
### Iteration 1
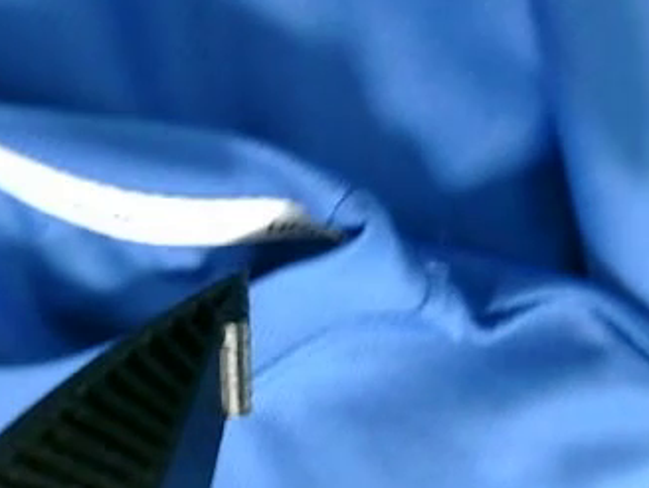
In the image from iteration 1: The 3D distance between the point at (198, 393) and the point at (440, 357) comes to 3 inches.

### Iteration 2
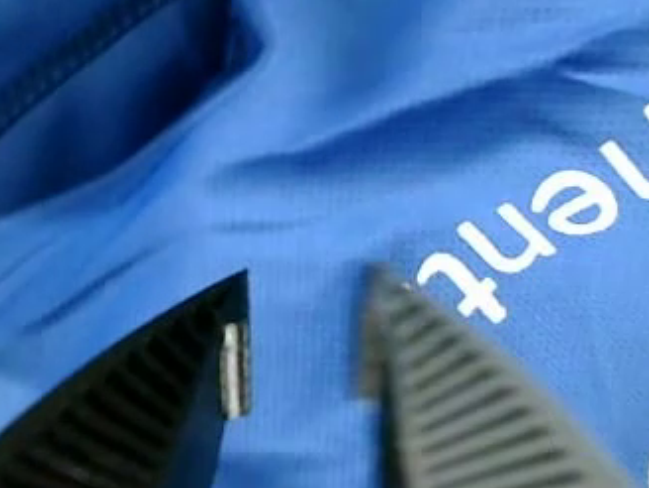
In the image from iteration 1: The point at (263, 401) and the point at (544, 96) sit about 3 inches from each other.
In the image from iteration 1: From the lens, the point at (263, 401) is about 6 inches away.
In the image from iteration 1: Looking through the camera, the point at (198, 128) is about 6 inches away.
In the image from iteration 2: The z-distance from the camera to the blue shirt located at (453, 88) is 6 inches.
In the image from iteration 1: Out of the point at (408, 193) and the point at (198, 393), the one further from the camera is the point at (408, 193).
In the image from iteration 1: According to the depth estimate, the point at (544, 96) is 6 inches from the camera.
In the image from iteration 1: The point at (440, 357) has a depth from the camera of 6 inches.
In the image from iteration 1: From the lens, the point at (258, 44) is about 6 inches away.
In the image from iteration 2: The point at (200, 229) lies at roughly 6 inches from the camera.
